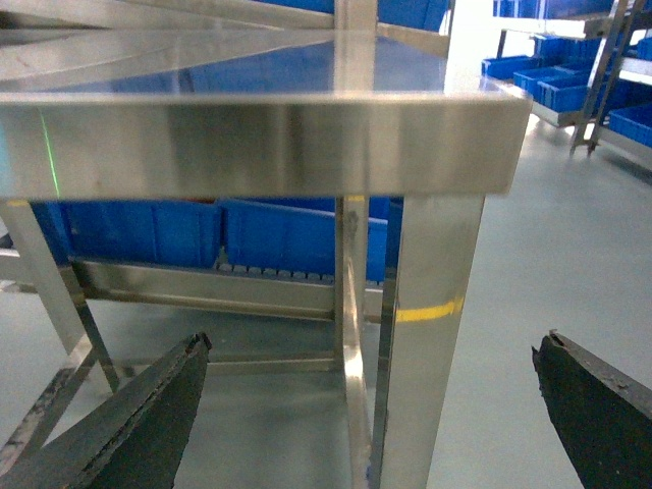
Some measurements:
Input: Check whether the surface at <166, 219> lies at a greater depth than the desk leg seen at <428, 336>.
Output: yes
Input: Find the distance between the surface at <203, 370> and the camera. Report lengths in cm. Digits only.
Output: 10.3
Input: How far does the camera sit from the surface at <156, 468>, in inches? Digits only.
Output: 3.2
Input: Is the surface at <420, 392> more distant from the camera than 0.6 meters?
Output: no
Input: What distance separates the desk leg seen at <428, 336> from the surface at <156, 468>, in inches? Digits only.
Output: 6.9
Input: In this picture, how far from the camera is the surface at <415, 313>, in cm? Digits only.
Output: 22.5
